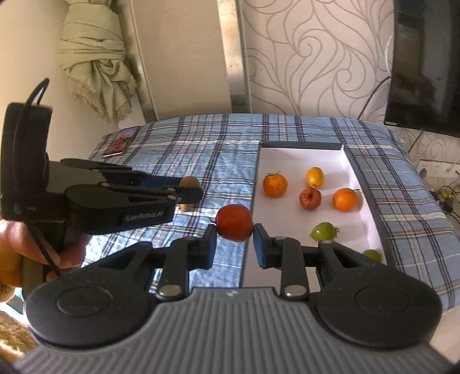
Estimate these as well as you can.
If the yellow fruit @ (313, 177) were picked up and set down at the small red fruit @ (233, 221), it would have traveled across the image to the left.
the depth move for the tray @ (281, 216) to reach the small red fruit @ (233, 221), relative to the camera, is closer
toward the small red fruit @ (233, 221), the camera-relative depth direction for the yellow fruit @ (313, 177): closer
